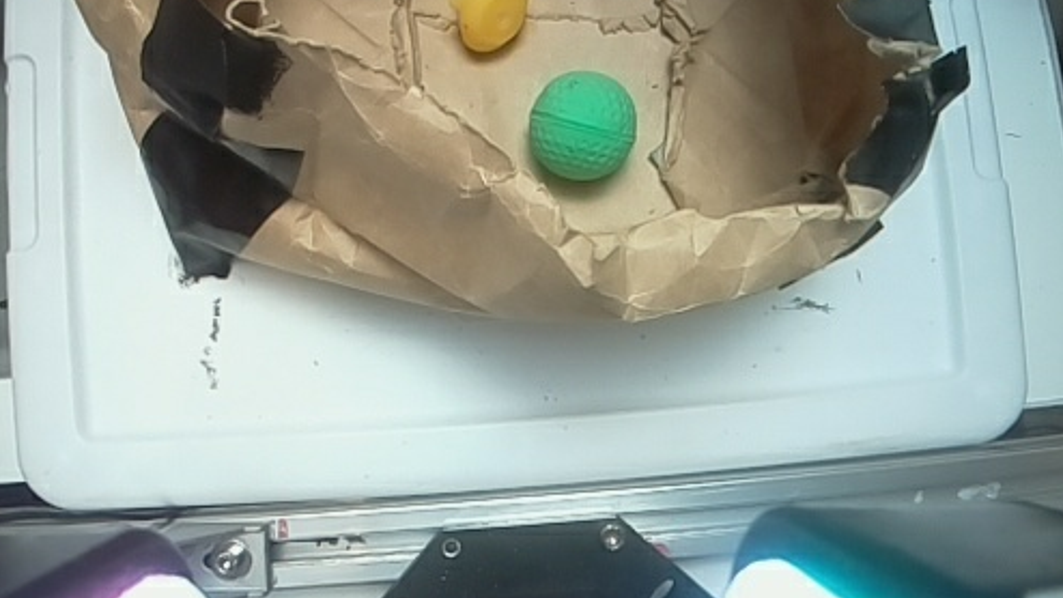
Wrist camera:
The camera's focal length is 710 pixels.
Let's figure out how wide the ball is.
3.9 cm
The duck is how far from the camera?
27.5 cm
Can you estimate how far the duck at [491, 7] is from the ball at [582, 123]?
6.1 cm
